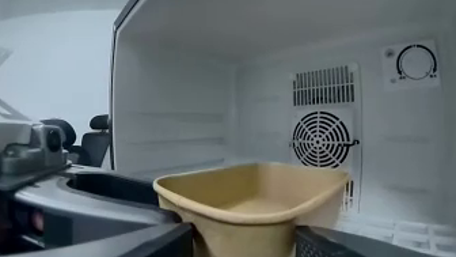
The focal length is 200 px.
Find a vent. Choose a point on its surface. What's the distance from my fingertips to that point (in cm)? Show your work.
Where the fingertips would meet: at (233, 227), depth ≈ 10.7 cm
Vent: at (323, 139), depth ≈ 26.3 cm
Ahead = object depth - fingertip depth = 26.3 - 10.7 = 15.6 cm
Right of the fingertips ≈ 11.0 cm
Down from the fingertips ≈ -4.2 cm
Straight-line distance = sqrt(ahead^2 + right^2 + down^2) = sqrt(15.6^2 + 11.0^2 + (-4.2)^2) = 19.5 cm
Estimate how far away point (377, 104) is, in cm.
22.3
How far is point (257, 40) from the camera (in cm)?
25.5
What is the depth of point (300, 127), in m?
0.289
